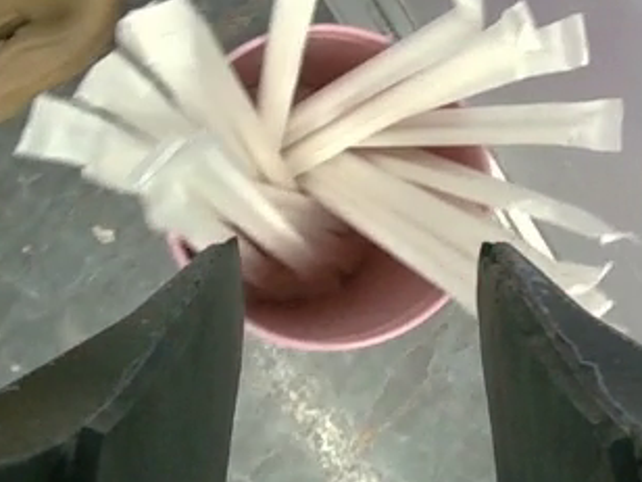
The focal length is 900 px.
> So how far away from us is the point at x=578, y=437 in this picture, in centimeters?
8.0
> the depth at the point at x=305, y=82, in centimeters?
31.3
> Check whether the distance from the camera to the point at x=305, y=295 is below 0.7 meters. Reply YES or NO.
YES
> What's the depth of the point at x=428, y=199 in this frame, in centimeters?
28.8
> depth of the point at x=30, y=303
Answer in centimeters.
42.3
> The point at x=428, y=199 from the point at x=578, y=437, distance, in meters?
0.210
